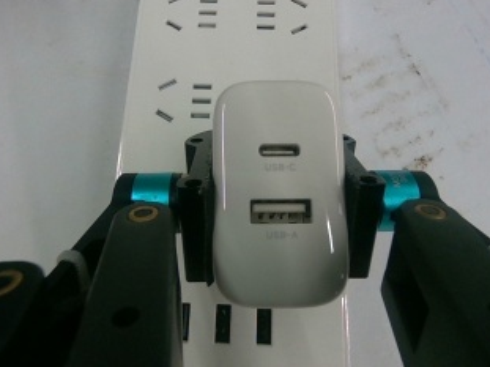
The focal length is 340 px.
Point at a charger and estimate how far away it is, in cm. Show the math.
Location: (279, 244)
Opposite edges: (280, 82), (280, 306)
Apparent size = 306 - 82 = 224 px
True size ≈ 5.9 cm
Distance from the camera = focal length * true size / apparent size = 340 * 5.9 / 224 = 9.0 cm
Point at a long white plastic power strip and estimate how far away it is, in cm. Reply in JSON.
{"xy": [221, 38], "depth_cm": 14.5}
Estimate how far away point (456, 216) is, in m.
0.073
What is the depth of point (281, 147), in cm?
9.1
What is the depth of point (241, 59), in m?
0.142
